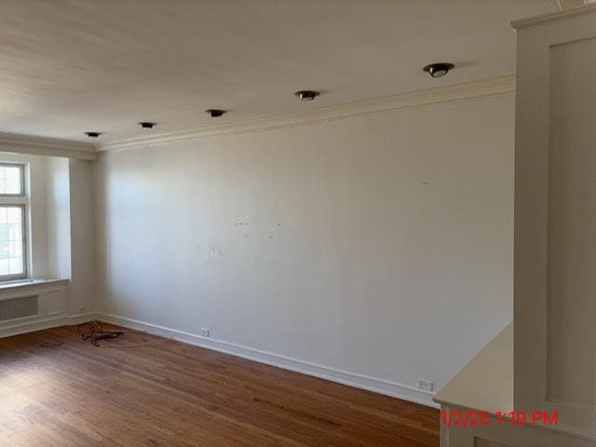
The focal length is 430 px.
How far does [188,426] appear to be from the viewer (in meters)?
3.19

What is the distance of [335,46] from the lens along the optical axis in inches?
93.0

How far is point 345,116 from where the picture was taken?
3812 millimetres

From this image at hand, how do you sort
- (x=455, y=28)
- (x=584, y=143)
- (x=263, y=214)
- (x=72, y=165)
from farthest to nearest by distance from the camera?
1. (x=72, y=165)
2. (x=263, y=214)
3. (x=455, y=28)
4. (x=584, y=143)

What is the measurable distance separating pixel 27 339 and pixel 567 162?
241 inches

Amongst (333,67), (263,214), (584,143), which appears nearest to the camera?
(584,143)

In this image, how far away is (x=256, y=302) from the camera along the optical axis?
4496 millimetres

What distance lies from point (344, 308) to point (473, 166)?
163 cm

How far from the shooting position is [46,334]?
18.5ft

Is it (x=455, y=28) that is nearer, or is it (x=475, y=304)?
(x=455, y=28)

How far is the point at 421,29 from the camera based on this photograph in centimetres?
215

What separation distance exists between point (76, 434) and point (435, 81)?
3576 millimetres

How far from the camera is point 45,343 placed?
5.26 metres

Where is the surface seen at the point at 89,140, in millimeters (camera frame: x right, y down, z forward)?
(-2677, -1072, 5578)

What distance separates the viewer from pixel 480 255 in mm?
3219

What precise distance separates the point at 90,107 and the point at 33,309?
344 centimetres

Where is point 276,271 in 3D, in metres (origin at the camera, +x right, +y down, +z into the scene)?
(-0.22, 0.48, 4.33)

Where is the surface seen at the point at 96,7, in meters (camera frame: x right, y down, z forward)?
(-0.86, -0.92, 1.85)

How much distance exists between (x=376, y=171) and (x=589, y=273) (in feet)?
8.01

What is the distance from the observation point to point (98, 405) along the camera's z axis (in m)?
3.55

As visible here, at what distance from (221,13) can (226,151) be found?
277 cm

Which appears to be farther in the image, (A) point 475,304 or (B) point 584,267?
(A) point 475,304

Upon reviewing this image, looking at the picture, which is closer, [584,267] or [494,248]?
[584,267]
